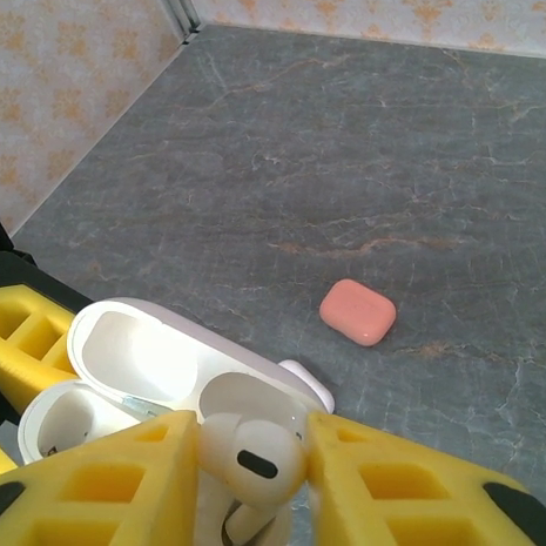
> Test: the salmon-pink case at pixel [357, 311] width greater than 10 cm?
nope
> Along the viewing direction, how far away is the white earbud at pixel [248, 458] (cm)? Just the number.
8.3
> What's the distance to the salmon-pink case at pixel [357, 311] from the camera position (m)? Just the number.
0.378
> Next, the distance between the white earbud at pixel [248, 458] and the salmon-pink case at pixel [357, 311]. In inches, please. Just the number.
12.1
